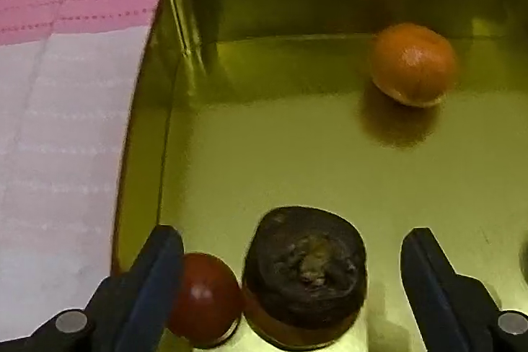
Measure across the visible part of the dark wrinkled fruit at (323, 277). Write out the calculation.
True size ≈ 3.4 cm
Opposite edges: (242, 277), (367, 277)
Size in the image = 367 − 242 = 125 px
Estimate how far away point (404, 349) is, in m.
0.145
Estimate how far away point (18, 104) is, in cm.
20.8
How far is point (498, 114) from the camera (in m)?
0.208
